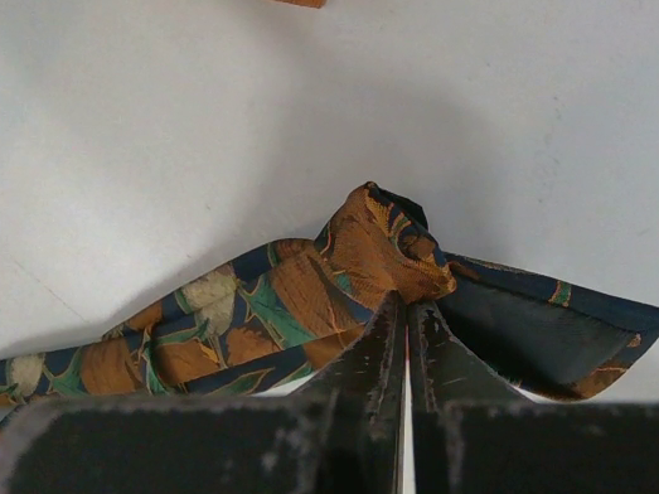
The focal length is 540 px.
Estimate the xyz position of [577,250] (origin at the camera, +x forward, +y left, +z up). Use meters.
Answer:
(0.192, -0.093, -0.001)

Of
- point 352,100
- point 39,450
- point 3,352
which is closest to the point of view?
point 39,450

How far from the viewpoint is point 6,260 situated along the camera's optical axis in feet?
1.197

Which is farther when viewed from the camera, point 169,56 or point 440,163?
point 169,56

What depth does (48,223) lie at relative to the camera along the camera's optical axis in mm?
336

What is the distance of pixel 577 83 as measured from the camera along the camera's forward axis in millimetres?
177

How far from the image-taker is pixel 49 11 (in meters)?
0.289

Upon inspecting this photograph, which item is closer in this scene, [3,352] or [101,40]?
[101,40]

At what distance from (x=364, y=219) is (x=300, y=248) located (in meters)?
0.094

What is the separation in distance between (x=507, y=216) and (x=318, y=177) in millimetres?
83

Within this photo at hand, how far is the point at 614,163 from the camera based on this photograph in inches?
7.01

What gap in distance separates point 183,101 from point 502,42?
5.91 inches

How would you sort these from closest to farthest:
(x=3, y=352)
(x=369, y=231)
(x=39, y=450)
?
1. (x=39, y=450)
2. (x=369, y=231)
3. (x=3, y=352)

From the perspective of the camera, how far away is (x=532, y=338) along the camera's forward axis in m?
0.139

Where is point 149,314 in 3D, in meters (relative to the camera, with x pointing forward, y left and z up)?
(0.306, 0.094, -0.036)

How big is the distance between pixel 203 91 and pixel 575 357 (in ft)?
0.650

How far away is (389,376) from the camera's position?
88mm

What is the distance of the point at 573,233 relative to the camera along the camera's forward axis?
191 millimetres

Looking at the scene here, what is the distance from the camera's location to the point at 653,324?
12.9cm

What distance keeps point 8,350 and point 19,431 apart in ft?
1.337

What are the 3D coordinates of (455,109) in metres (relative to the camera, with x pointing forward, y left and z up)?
(0.201, -0.048, 0.053)

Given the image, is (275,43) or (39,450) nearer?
(39,450)
